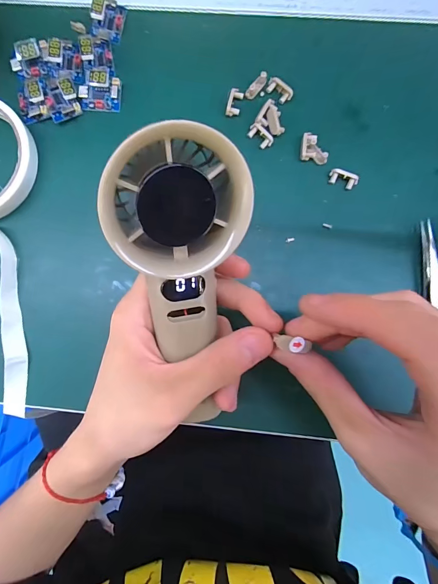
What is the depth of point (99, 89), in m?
0.227
